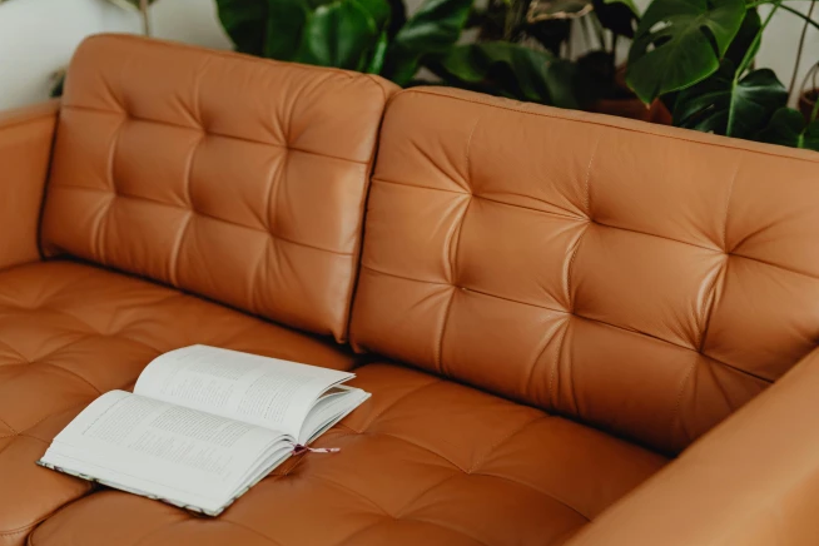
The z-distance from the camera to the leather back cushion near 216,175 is 313 cm.
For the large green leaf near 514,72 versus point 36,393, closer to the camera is point 36,393.
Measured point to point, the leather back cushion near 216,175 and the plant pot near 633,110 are 90 cm apart.
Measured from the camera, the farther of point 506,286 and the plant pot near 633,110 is the plant pot near 633,110.
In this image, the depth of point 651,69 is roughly 287 cm.
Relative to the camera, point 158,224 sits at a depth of 322 cm.
